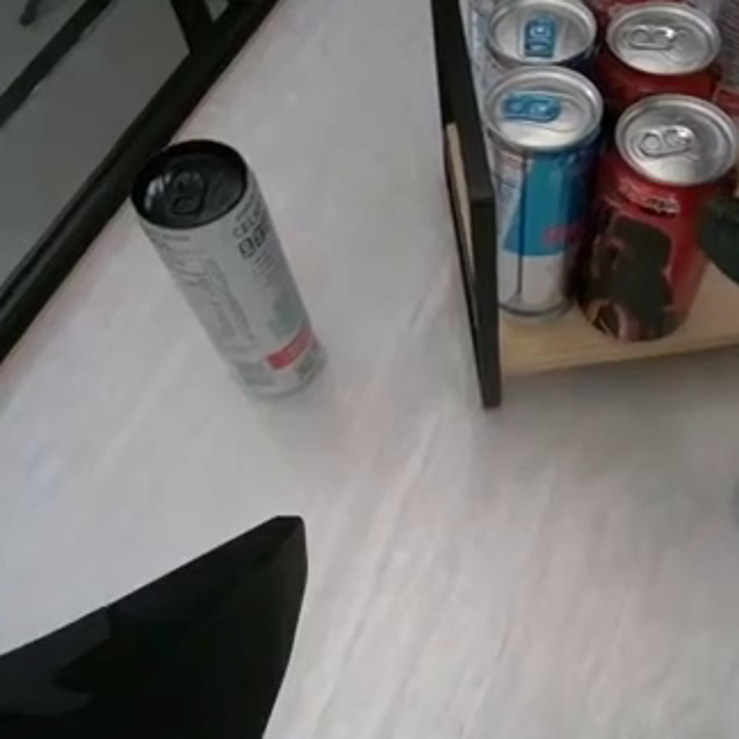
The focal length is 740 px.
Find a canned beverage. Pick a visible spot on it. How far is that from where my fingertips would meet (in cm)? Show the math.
Where the fingertips would meet: pixel (537, 546), depth ~ 11.0 cm
Canned beverage: pixel (197, 192), depth ~ 33.2 cm
Ahead = object depth - fingertip depth = 33.2 - 11.0 = 22.2 cm
Right of the fingertips ~ -13.3 cm
Down from the fingertips ~ -12.0 cm
Straight-line distance = sqrt(ahead**2 + right**2 + down**2) = sqrt(22.2**2 + (-13.3)**2 + (-12.0)**2) = 28.5 cm
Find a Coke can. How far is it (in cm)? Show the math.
Pixel: (662, 37)
Edges: (596, 68), (718, 42)
Span in the image = sqrt((718 - 596)**2 + (68 - 42)**2) = 125 px
Actual span ~ 6.0 cm
Distance = focal length * actual span / span in the image = 740 * 6.0 / 125 = 35.5 cm
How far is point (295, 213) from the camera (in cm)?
52.8
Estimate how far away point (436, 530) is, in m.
0.417
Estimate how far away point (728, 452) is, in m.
0.434
